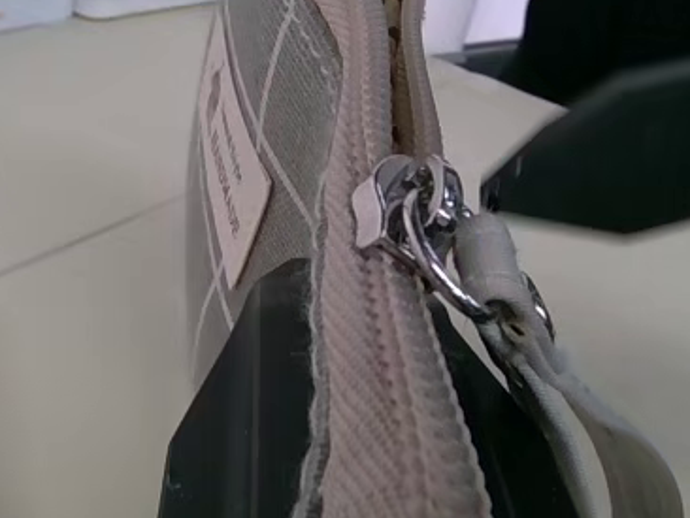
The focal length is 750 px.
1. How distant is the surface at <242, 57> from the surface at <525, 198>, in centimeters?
~5.5 centimeters
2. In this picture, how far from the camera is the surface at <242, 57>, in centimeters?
Looks like 12.6 centimeters.
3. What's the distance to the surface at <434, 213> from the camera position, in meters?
Close to 0.072 meters.
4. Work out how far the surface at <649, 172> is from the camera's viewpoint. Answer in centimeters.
About 14.2 centimeters.
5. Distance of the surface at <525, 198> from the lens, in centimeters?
It's roughly 13.6 centimeters from the lens.
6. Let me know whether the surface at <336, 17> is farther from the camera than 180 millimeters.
no
